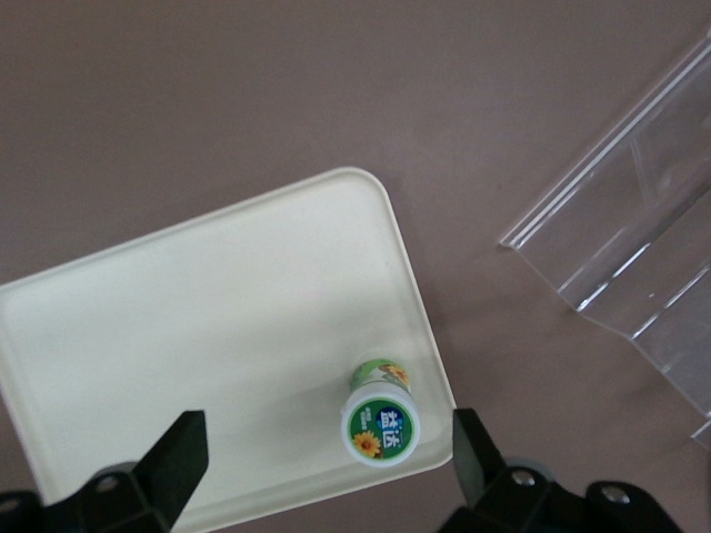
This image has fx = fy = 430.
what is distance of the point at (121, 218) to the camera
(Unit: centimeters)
Roughly 37.5cm

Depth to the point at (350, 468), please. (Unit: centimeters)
Roughly 37.7cm

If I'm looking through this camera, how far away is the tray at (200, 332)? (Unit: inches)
Roughly 14.8in

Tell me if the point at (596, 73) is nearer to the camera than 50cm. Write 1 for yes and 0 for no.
1

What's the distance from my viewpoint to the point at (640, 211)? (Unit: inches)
Roughly 13.8in

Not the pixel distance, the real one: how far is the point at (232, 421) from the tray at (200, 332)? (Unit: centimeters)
Roughly 8.5cm

